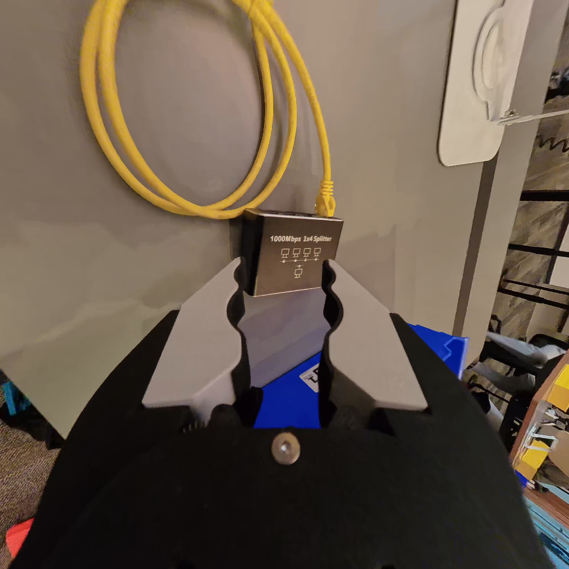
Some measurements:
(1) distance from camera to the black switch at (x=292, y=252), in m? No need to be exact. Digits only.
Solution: 0.19
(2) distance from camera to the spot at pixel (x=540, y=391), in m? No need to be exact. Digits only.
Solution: 1.57
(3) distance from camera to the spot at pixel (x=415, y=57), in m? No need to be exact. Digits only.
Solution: 0.24
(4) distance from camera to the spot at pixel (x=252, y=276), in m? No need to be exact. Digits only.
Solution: 0.18
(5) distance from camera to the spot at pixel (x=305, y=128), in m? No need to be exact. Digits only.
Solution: 0.20
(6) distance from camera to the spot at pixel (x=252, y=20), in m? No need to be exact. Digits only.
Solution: 0.15
